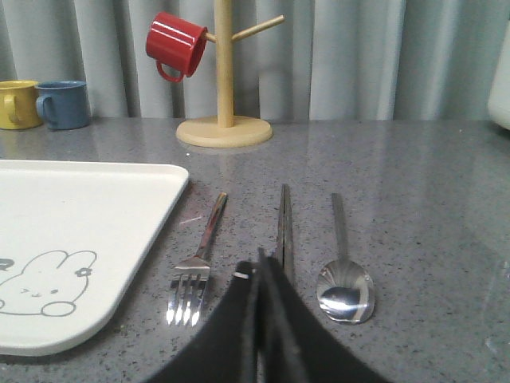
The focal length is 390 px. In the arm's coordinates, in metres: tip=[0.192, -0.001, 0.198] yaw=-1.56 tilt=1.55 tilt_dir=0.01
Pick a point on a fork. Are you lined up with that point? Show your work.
Fork: pixel (199, 260)
Spot straight below the gripper: below the picture
Error right in the picture ≈ -0.044 m
Error up in the picture ≈ 0.136 m
Picture right, in the arm's axes = (cos(yaw), sin(yaw)) = (cos(-1.56), sin(-1.56)) = (0.011, -1.000)
Picture up, in the arm's axes = (-sin(yaw), cos(yaw)) = (1.000, 0.011)
Move = error right × picture right + error up × picture up = -0.044 × (0.011, -1.000) + 0.136 × (1.000, 0.011) = (0.136, 0.045) m
Target = tip + move = (0.192, -0.001) + (0.136, 0.045) = (0.328, 0.044) m
Distance to move = √(0.136² + 0.045²) = 0.143 m
Lined up (within 0.02 m)? 0.143 ≥ 0.02, so no
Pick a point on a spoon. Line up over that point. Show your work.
Spoon: pixel (343, 274)
Spot straight below the gripper: below the picture
Error right in the picture ≈ 0.054 m
Error up in the picture ≈ 0.131 m
Picture right, in the arm's axes = (cos(yaw), sin(yaw)) = (cos(-1.56), sin(-1.56)) = (0.011, -1.000)
Picture up, in the arm's axes = (-sin(yaw), cos(yaw)) = (1.000, 0.011)
Move = error right × picture right + error up × picture up = 0.054 × (0.011, -1.000) + 0.131 × (1.000, 0.011) = (0.132, -0.053) m
Target = tip + move = (0.192, -0.001) + (0.132, -0.053) = (0.324, -0.054) m
Distance to move = √(0.132² + (-0.053)²) = 0.142 m
Lined up before moving (within 0.02 m)? 0.142 ≥ 0.02, so no
